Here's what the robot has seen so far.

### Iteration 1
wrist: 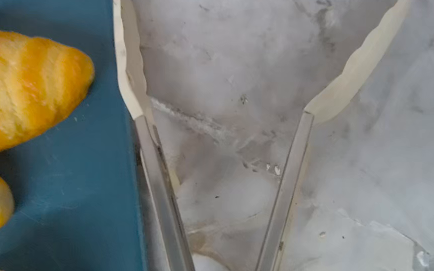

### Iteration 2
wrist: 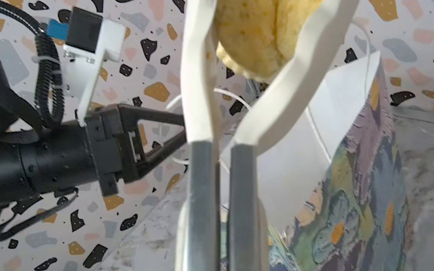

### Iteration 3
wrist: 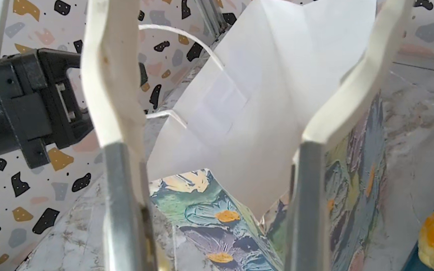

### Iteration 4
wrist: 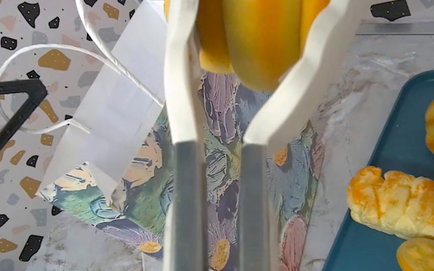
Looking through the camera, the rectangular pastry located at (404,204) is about 32.9 centimetres away.
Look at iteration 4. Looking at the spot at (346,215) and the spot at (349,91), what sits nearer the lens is the spot at (346,215).
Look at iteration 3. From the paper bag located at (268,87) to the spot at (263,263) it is 16.2 centimetres.
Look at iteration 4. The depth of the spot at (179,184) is 8.4 centimetres.
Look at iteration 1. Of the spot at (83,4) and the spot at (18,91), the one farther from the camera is the spot at (83,4).
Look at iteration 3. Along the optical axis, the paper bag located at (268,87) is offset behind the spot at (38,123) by 12.2 centimetres.
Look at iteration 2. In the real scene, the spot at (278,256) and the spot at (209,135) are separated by 18.5 centimetres, point to point.
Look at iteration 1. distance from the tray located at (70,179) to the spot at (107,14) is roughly 10.3 centimetres
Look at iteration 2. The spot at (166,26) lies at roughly 76.9 centimetres from the camera.
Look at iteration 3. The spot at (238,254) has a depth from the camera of 29.6 centimetres.
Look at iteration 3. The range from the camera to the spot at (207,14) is 83.6 centimetres.
